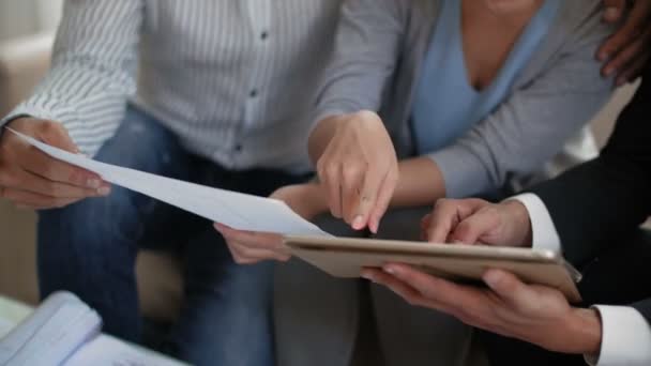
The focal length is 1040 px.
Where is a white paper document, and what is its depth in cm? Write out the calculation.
Location: (196, 196)
Endpoints: (6, 128), (328, 234)
Span in the image = sqrt((328 - 6)**2 + (234 - 128)**2) = 339 px
Actual span ~ 27.1 cm
Depth = focal length * actual span / span in the image = 1040 * 27.1 / 339 = 83.1 cm
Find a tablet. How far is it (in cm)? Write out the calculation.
Location: (437, 259)
Endpoints: (285, 242), (578, 272)
Span in the image = sqrt((578 - 285)**2 + (272 - 242)**2) = 295 px
Actual span ~ 21.5 cm
Depth = focal length * actual span / span in the image = 1040 * 21.5 / 295 = 75.8 cm
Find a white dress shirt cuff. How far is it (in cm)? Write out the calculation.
Location: (540, 223)
Endpoints: (526, 194), (556, 252)
Span in the image = sqrt((556 - 526)**2 + (252 - 194)**2) = 65 px
Actual span ~ 5.9 cm
Depth = focal length * actual span / span in the image = 1040 * 5.9 / 65 = 94.4 cm
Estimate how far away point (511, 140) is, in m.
1.047
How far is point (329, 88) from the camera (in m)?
1.074
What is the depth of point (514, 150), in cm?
105.1
